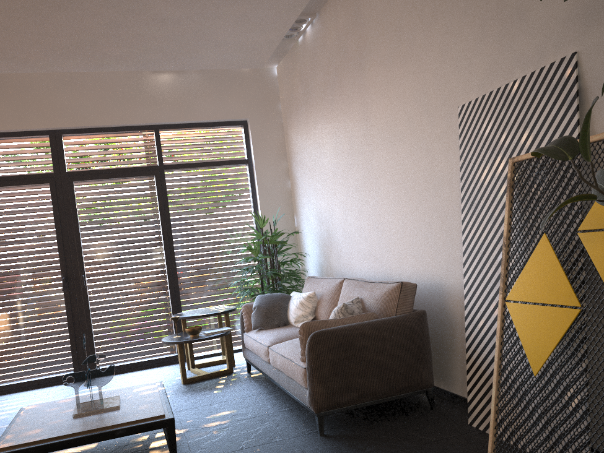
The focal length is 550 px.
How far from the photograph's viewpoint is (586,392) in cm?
256

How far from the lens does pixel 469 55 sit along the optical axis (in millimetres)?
3413

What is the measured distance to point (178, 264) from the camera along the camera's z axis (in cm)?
675

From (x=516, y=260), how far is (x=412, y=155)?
54.6 inches

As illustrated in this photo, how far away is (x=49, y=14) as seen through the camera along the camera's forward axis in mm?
4649

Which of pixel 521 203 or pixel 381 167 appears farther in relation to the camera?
pixel 381 167

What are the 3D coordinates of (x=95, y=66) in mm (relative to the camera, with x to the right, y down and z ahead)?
(-2214, -1715, 5957)

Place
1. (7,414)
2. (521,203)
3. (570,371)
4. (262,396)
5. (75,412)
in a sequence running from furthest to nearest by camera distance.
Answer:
1. (7,414)
2. (262,396)
3. (75,412)
4. (521,203)
5. (570,371)

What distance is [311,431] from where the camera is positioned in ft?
11.9

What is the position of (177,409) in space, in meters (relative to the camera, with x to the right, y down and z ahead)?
(-1.05, 1.55, 4.54)

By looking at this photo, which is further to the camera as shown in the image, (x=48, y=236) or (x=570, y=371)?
(x=48, y=236)

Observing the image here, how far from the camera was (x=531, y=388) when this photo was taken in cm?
268

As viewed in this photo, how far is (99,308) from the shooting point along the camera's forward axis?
253 inches

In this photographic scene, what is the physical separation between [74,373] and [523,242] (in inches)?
118

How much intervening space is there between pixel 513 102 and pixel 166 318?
492 cm

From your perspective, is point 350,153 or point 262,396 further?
point 350,153

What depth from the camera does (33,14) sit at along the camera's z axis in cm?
461

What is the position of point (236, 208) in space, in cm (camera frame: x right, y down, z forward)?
(-83, -22, 703)

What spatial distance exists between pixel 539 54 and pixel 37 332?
5796mm

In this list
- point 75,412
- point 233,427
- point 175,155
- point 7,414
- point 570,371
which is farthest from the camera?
point 175,155

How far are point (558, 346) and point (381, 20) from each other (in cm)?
287

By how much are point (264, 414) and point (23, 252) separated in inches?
147

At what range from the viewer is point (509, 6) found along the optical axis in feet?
10.0
